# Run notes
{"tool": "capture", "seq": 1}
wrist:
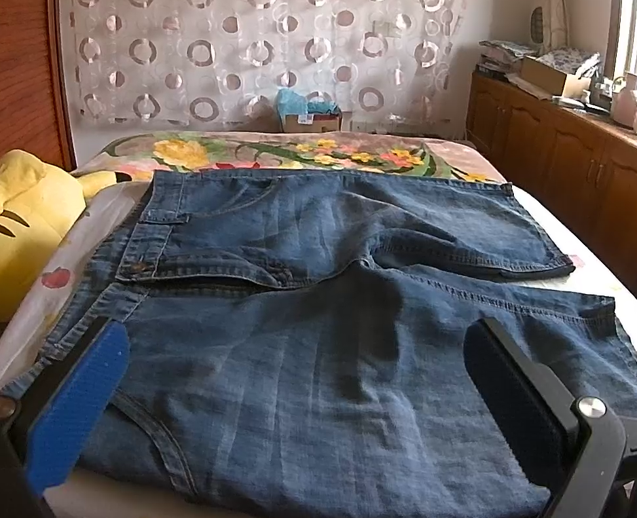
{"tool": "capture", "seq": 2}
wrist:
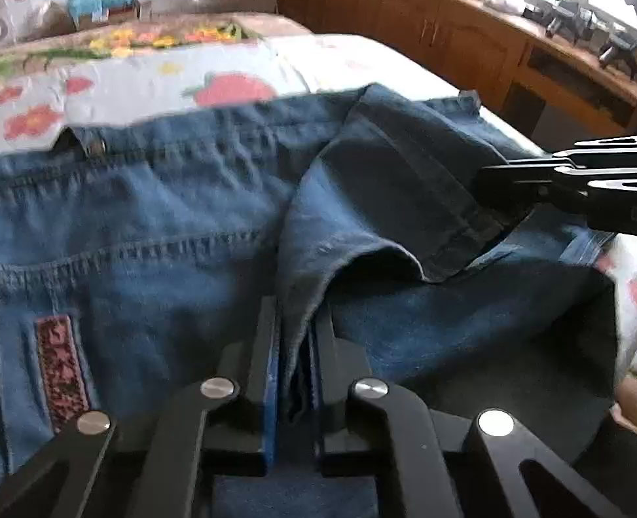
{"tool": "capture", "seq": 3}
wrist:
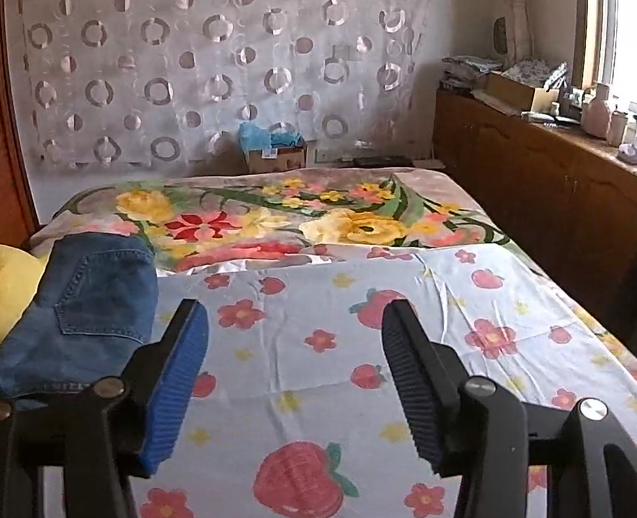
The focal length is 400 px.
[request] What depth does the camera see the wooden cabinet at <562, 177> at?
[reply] About 1397 mm
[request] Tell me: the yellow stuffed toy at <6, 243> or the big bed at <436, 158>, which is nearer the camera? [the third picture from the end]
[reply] The yellow stuffed toy
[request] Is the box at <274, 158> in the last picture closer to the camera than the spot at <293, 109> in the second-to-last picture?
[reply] No
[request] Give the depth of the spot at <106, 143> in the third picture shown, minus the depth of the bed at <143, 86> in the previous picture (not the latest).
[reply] 1538 mm
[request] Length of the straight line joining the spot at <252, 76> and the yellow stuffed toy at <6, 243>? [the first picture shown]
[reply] About 1755 mm
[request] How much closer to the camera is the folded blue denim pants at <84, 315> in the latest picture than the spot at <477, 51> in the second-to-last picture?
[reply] 819 mm
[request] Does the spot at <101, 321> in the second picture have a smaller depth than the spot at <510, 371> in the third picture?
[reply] Yes
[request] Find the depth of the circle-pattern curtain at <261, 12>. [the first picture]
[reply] About 1761 mm
